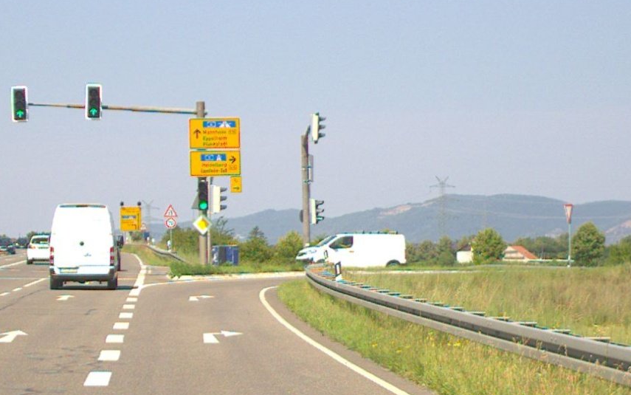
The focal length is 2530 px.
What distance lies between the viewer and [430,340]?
3230cm

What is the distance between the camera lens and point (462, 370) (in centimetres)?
2687

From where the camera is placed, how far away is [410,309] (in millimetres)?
37637

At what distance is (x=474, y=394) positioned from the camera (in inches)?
983

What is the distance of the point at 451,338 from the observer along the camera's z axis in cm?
3163
